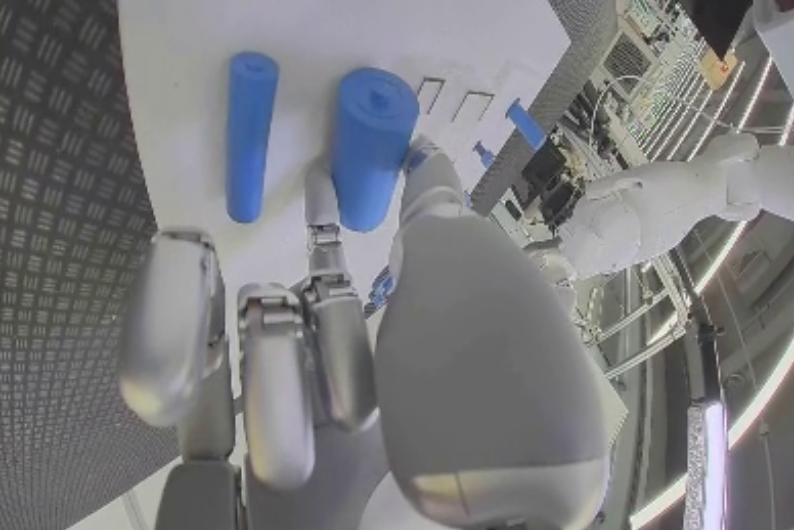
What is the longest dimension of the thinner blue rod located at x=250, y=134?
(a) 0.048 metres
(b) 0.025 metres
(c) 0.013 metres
(a)
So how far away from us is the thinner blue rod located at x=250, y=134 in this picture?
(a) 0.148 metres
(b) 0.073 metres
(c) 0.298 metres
(b)
